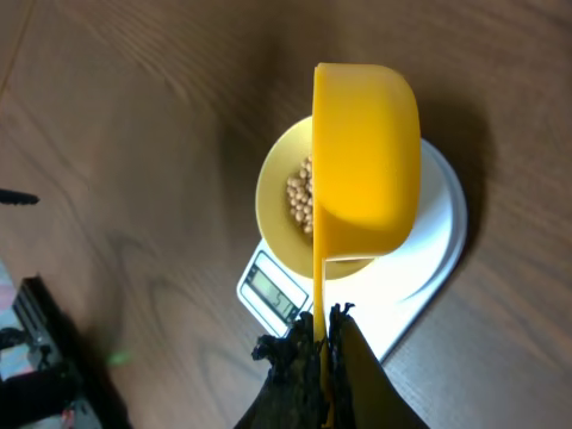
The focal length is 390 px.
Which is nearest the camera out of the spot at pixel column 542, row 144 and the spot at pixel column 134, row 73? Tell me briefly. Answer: The spot at pixel column 542, row 144, it seems.
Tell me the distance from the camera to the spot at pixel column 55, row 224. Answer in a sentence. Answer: The camera is 63.2 cm from the spot at pixel column 55, row 224.
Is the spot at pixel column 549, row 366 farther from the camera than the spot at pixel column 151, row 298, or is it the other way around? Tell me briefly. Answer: The spot at pixel column 151, row 298 is further away.
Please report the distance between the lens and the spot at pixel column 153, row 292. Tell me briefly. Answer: Around 49.0 cm.
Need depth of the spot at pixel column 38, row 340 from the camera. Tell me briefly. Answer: It's roughly 58.5 cm from the lens.
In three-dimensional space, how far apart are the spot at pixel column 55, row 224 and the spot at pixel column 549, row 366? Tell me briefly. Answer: Roughly 66.9 cm.
